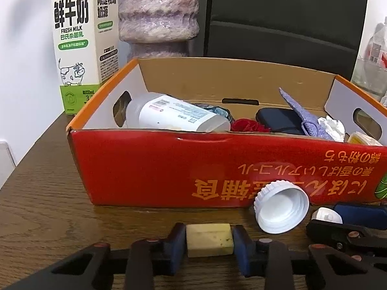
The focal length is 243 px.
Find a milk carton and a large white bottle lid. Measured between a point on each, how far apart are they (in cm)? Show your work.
Milk carton: at (84, 32), depth ≈ 23.7 cm
Large white bottle lid: at (281, 210), depth ≈ 17.5 cm
Difference in the image plane ≈ 29.4 cm
Depth difference = 23.7 − 17.5 = 6.2 cm
Straight-line distance = √(difference in the image plane² + depth difference²) = √(29.4² + 6.2²) = 30.0 cm
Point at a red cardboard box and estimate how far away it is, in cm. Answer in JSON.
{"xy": [160, 168], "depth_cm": 16.1}
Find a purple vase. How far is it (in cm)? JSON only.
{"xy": [159, 2], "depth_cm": 26.9}
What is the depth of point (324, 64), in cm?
34.3
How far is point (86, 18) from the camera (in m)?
0.23
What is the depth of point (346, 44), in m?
0.32
